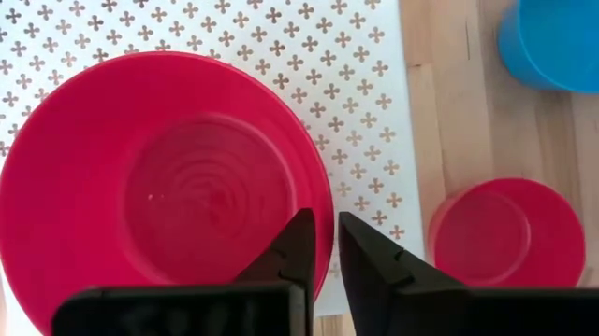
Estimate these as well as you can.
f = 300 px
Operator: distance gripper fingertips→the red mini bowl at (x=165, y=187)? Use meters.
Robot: Approx. 0.08 meters.
